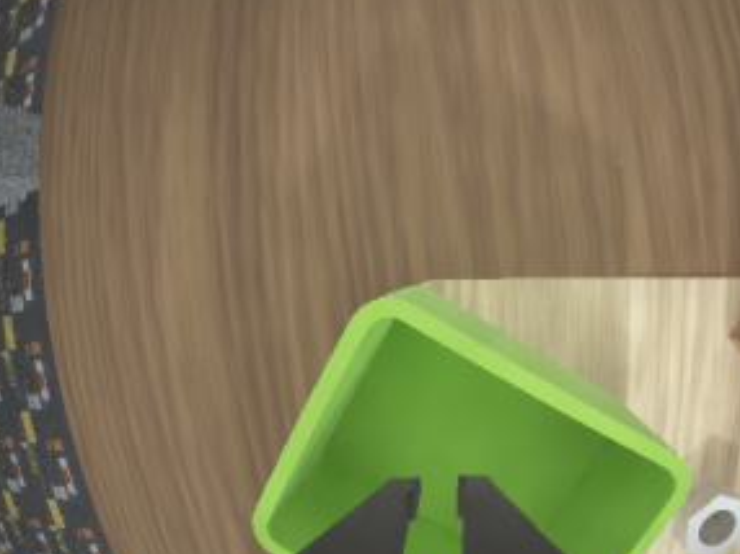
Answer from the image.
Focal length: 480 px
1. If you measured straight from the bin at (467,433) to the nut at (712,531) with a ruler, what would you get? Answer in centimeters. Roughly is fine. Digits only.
16
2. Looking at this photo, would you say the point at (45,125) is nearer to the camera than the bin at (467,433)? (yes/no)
no
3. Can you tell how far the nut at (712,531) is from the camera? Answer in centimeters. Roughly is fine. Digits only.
19
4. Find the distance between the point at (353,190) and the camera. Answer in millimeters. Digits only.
239
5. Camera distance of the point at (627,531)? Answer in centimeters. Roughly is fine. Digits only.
15
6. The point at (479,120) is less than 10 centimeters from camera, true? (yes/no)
no
